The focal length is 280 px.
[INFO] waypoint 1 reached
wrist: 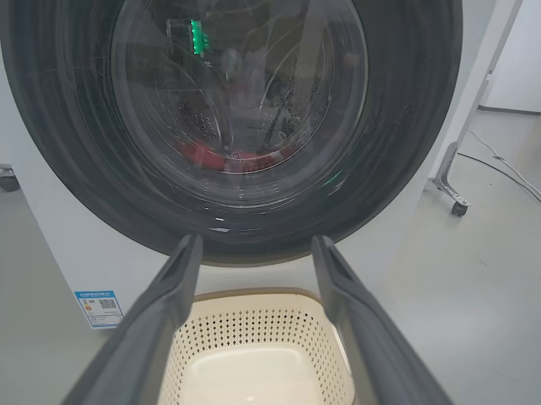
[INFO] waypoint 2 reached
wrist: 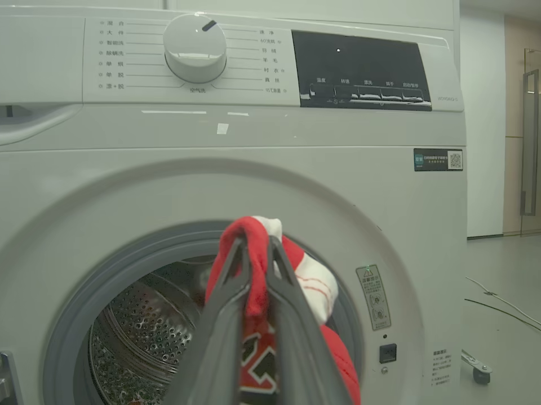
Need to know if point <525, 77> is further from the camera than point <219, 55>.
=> yes
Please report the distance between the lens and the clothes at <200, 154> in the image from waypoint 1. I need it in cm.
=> Maybe 41.0 centimetres.
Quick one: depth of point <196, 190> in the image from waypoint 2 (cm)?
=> Its depth is about 24.0 centimetres.
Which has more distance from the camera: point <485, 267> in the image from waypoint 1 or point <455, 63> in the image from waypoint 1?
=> Point <485, 267> in the image from waypoint 1 is farther.
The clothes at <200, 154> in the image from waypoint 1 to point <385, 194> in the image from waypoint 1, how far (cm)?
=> Estimated: 26.7 centimetres.
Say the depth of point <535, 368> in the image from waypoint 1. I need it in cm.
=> 53.6 centimetres, roughly.
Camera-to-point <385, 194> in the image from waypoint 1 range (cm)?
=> Maybe 36.2 centimetres.
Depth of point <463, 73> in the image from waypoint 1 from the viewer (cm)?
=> It's 33.1 centimetres away.
